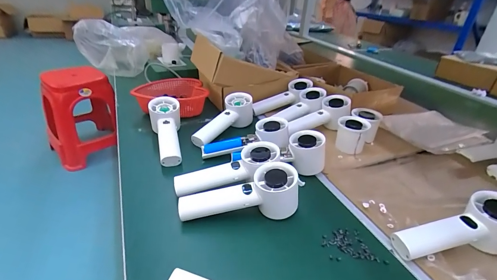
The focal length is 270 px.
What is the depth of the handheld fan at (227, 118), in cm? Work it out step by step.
Endpoints: (191, 135), (252, 108)
True span ≈ 14.5 cm
Span in the image = √((252 - 191)² + (135 - 108)²) = 67 px
Depth = focal length × true span / span in the image = 270 × 14.5 / 67 = 58.4 cm
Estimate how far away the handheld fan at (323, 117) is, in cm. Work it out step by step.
Endpoints: (290, 122), (350, 114)
True span ≈ 12.7 cm
Span in the image = √((350 - 290)² + (122 - 114)²) = 61 px
Depth = focal length × true span / span in the image = 270 × 12.7 / 61 = 56.2 cm
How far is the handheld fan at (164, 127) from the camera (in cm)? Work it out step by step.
Endpoints: (163, 96), (165, 167)
True span ≈ 13.3 cm
Span in the image = √((165 - 163)² + (167 - 96)²) = 71 px
Depth = focal length × true span / span in the image = 270 × 13.3 / 71 = 50.6 cm
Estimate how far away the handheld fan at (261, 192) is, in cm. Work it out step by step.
Endpoints: (178, 198), (298, 197)
True span ≈ 16.2 cm
Span in the image = √((298 - 178)² + (198 - 197)²) = 120 px
Depth = focal length × true span / span in the image = 270 × 16.2 / 120 = 36.5 cm
